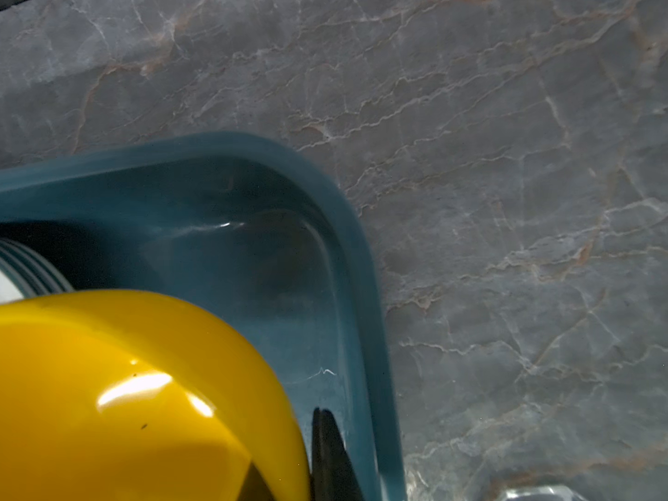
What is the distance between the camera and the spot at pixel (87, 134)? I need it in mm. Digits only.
181
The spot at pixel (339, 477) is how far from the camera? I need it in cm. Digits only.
6.7
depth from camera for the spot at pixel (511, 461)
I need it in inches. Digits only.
6.3
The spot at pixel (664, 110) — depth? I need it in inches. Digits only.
5.7
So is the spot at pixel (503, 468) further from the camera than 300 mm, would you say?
No.
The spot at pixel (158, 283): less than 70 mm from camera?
No.
